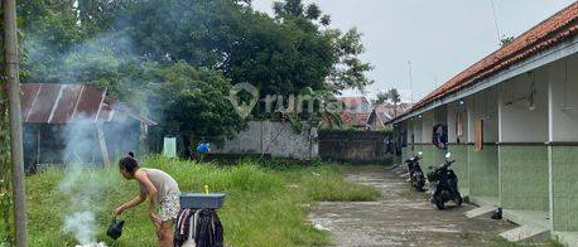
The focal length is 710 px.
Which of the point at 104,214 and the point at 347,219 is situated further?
the point at 347,219

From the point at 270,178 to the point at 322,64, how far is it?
15310 mm

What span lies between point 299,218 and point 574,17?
5.39 meters

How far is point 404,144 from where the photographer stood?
31.5 meters

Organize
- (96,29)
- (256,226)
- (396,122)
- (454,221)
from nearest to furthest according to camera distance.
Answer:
1. (256,226)
2. (454,221)
3. (96,29)
4. (396,122)

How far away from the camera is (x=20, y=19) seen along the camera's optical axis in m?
3.83

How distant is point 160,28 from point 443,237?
18544mm

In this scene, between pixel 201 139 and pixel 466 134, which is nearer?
pixel 466 134

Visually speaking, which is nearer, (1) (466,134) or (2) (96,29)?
(1) (466,134)

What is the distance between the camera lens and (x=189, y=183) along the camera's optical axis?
13.9m

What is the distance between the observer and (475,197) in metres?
14.6

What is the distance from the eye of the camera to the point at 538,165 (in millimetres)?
11685

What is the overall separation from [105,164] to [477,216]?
8.39 meters

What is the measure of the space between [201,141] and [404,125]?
10.7 meters

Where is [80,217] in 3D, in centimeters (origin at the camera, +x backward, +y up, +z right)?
(-952, -123, -272)

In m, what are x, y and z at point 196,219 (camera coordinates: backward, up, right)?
(-6.26, -0.83, -0.80)

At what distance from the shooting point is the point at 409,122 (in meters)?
29.9

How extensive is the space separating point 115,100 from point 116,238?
41.4ft

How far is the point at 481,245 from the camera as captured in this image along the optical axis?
9437 millimetres

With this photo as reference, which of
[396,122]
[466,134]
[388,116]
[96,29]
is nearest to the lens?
[466,134]

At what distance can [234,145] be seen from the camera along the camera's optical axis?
30.4 m

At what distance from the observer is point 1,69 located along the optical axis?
3478 millimetres

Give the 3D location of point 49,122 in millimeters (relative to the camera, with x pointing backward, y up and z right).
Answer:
(-16658, 20, -5473)
